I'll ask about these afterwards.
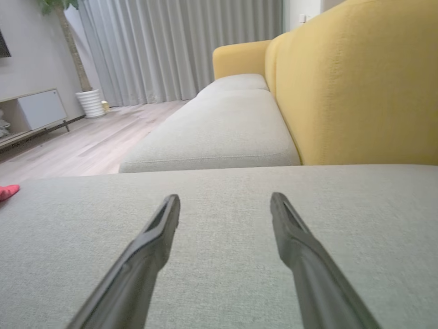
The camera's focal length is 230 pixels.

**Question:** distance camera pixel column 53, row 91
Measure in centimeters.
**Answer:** ~255.9 centimetres

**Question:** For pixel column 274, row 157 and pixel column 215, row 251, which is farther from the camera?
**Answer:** pixel column 274, row 157

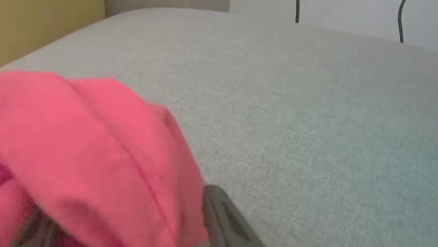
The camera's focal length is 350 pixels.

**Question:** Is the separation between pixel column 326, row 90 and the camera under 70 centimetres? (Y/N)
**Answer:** Y

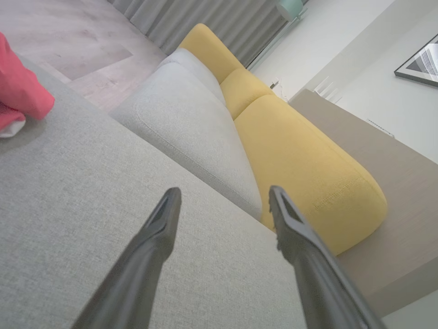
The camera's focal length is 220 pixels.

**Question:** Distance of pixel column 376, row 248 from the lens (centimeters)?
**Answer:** ~78.2 centimetres

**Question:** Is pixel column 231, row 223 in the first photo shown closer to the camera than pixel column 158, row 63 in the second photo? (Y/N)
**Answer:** Y

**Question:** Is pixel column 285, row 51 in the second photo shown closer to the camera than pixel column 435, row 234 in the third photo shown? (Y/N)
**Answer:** Y

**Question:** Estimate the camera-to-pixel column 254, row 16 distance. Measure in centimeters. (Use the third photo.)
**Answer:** ~341.5 centimetres

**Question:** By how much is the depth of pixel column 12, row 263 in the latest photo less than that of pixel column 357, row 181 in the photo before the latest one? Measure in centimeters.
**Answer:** 9.0 centimetres

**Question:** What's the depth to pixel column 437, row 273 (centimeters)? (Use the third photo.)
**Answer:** ~65.7 centimetres

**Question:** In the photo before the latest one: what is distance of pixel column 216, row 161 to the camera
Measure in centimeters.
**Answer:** ~24.0 centimetres

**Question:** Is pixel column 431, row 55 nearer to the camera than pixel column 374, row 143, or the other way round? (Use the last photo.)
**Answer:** pixel column 374, row 143

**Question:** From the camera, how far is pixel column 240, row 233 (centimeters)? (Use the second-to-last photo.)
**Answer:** ~9.0 centimetres

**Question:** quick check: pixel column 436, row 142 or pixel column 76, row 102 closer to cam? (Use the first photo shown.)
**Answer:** pixel column 436, row 142

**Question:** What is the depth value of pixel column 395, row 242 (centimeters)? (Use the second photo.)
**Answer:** ~20.8 centimetres

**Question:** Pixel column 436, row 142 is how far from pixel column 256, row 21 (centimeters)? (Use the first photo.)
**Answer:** ~359.2 centimetres

